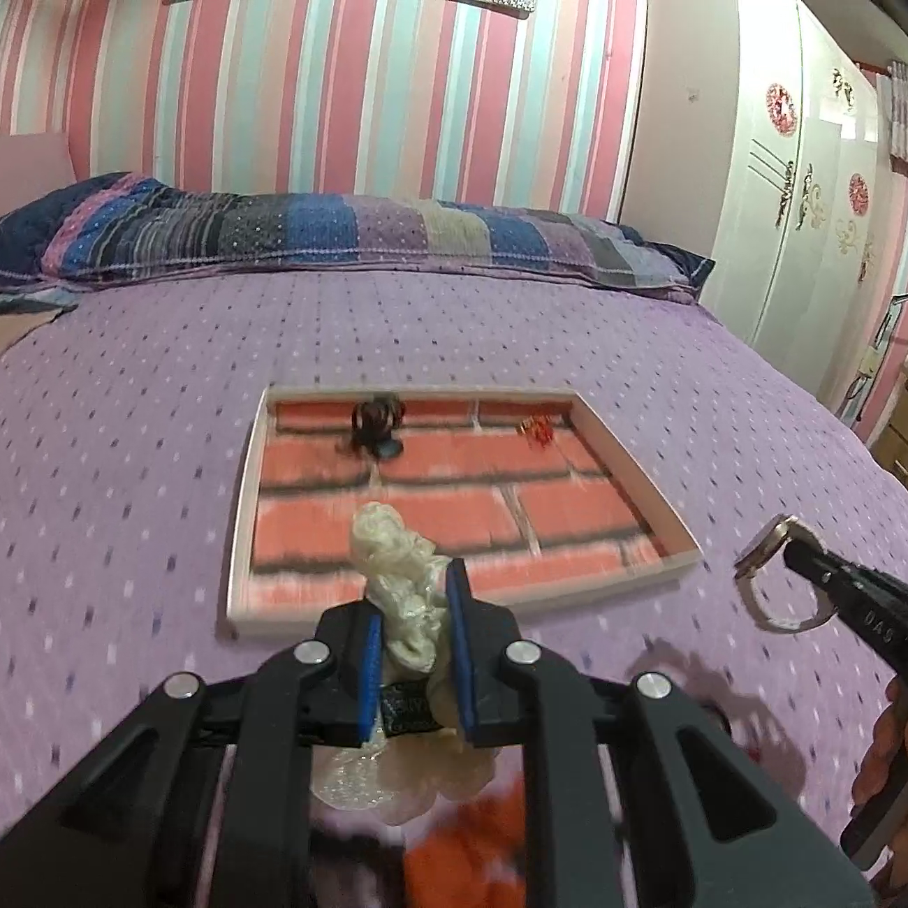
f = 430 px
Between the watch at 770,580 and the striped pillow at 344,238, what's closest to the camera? The watch
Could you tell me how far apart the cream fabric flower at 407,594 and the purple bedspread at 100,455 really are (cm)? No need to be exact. Roughly 39 cm
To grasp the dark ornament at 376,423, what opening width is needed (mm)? Roughly 43 mm
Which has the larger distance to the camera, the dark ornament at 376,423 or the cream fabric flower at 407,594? The dark ornament
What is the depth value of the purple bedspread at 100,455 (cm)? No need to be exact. Roughly 34 cm
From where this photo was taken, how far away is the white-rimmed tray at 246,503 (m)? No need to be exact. Roughly 0.29 m
